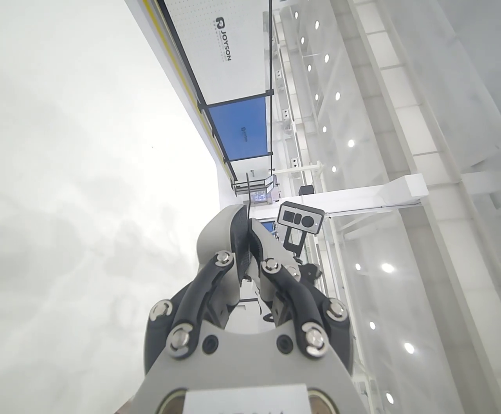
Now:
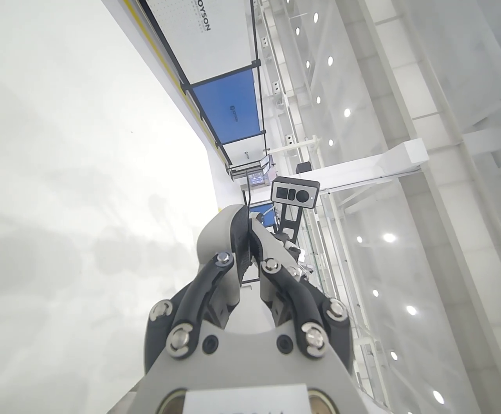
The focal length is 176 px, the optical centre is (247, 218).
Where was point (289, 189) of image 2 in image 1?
[295, 213]
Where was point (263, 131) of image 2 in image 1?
[270, 153]
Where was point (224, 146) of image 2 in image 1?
[232, 162]
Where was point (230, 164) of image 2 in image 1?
[235, 180]
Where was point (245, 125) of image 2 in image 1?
[254, 146]
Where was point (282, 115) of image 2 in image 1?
[289, 140]
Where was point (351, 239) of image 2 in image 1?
[349, 265]
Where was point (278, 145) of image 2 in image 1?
[283, 166]
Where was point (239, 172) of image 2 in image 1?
[243, 188]
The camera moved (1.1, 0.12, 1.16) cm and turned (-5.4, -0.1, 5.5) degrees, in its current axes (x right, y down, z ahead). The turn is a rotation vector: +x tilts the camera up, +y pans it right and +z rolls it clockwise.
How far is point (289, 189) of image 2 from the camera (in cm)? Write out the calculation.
In image 1: (295, 213)
Lens distortion: small
With the camera's turn undone = (295, 213) rotated by (5.4, 0.1, -5.5) degrees = (294, 192)
Shift in x = 294 - 289 = 5 px, too small to triangulate
Depth: about 28.7 cm
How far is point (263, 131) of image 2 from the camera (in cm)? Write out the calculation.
In image 1: (270, 153)
Lens distortion: small
With the camera's turn undone = (270, 153) rotated by (5.4, 0.1, -5.5) degrees = (264, 131)
Shift in x = 264 - 263 = 1 px, too small to triangulate
Depth: about 338.2 cm
